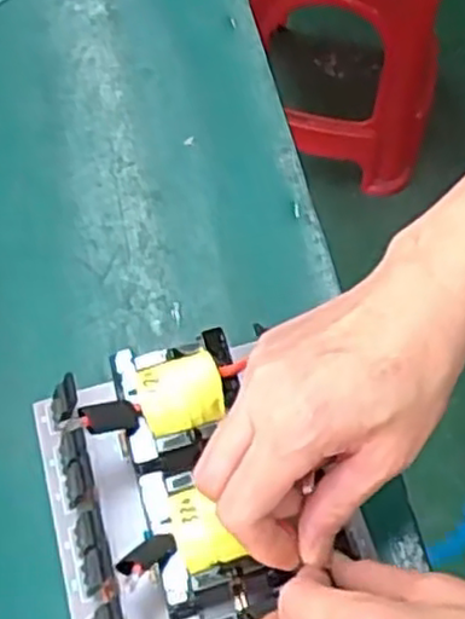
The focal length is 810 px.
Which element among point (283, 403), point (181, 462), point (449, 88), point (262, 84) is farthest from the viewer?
point (449, 88)

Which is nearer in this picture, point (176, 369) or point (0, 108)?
point (176, 369)

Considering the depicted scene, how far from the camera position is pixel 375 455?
316mm

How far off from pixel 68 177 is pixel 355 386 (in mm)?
267

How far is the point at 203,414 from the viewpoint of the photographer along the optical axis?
380 mm

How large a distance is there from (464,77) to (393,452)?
5.124ft

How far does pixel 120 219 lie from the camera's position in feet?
1.57

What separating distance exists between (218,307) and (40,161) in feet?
0.50

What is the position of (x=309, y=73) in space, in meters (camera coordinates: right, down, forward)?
(0.161, -0.493, 1.636)

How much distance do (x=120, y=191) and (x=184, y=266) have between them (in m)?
0.07

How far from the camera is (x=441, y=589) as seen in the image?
29.5cm

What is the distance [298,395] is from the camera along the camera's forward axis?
11.98 inches

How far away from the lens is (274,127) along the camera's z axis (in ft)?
1.68

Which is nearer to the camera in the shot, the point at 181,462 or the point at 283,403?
the point at 283,403

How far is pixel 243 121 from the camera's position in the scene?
0.52 m

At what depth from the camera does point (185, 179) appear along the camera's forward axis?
19.54 inches

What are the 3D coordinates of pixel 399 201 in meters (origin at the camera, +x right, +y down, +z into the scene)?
(0.310, -0.202, 1.476)

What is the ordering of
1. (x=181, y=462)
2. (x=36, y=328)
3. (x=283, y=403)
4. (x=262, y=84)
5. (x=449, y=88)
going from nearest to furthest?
1. (x=283, y=403)
2. (x=181, y=462)
3. (x=36, y=328)
4. (x=262, y=84)
5. (x=449, y=88)

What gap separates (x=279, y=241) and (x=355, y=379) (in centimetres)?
18.0

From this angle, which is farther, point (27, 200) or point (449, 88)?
point (449, 88)

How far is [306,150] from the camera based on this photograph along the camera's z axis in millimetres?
1372

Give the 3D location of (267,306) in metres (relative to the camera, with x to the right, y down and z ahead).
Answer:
(0.020, -0.002, 0.453)

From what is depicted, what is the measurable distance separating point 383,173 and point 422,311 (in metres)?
1.17
